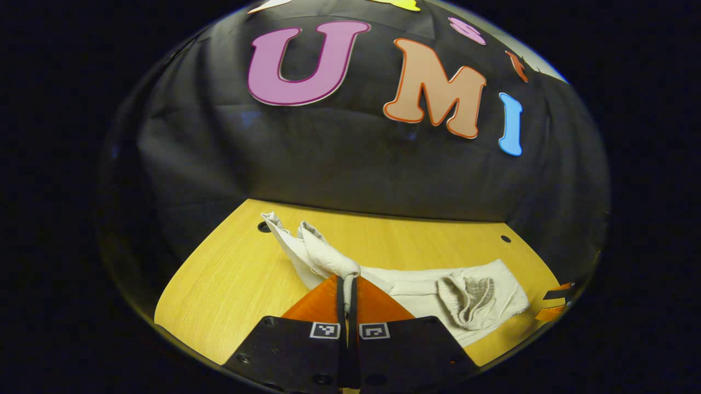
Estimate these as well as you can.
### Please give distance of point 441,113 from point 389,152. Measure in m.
0.199 m.

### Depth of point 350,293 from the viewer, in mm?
103 mm.

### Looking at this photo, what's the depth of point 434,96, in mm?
334 mm.

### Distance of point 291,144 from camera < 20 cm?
No.

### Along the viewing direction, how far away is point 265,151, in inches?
15.8 in.

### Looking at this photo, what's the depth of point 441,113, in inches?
14.2 in.

